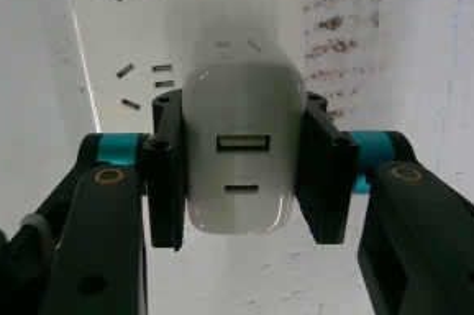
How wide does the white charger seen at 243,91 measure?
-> 3.1cm
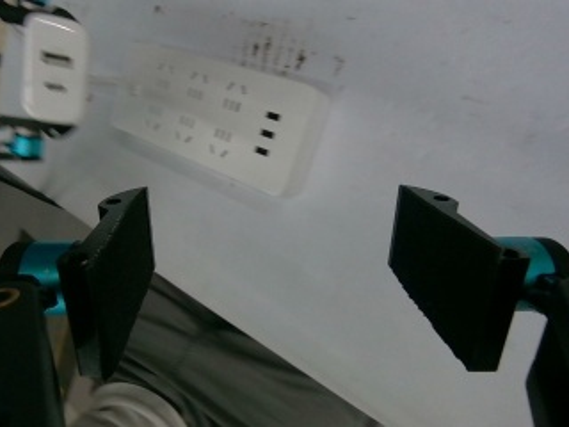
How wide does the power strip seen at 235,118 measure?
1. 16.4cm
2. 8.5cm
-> 2.
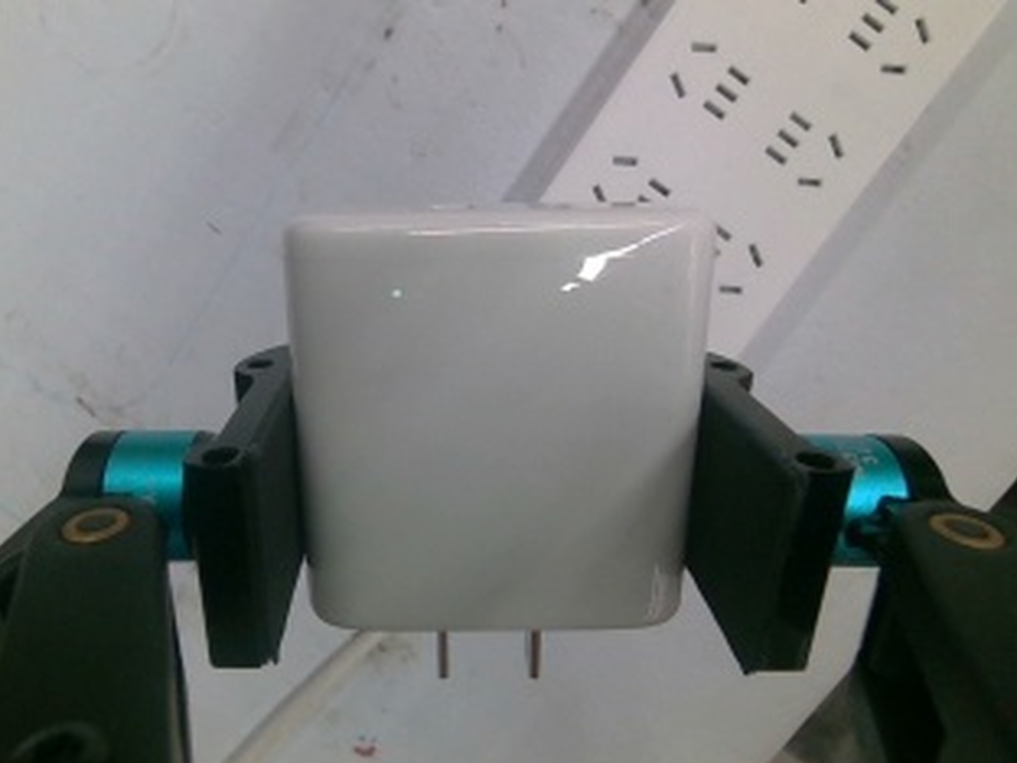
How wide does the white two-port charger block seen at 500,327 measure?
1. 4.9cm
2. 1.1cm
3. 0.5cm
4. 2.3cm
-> 1.
